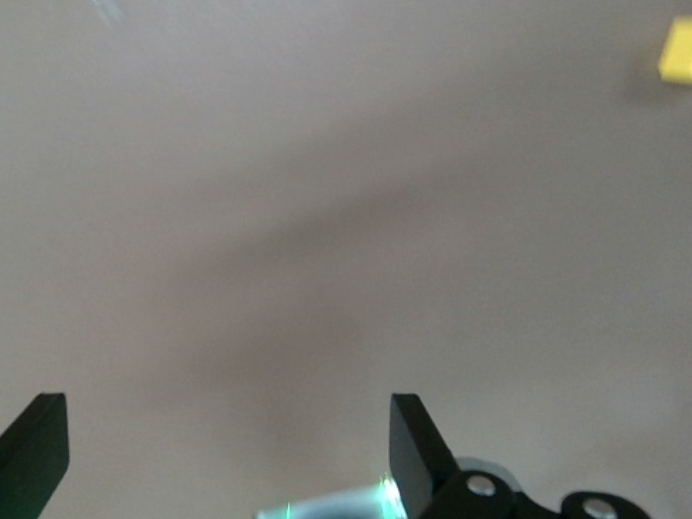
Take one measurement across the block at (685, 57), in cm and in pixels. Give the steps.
Real span ≈ 6.2 cm
Endpoints: (685, 17), (685, 82)
Span in the image = 82 − 17 = 65 px
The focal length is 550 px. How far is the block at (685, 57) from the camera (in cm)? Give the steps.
Distance = focal length × real span ÷ span in the image = 550 × 6.2 ÷ 65 = 52.5 cm
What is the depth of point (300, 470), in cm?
68.1
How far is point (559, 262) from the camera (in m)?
0.584
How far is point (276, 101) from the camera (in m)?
0.557
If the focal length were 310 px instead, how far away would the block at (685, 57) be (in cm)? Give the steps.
Distance = focal length × real span ÷ span in the image = 310 × 6.2 ÷ 65 = 29.6 cm
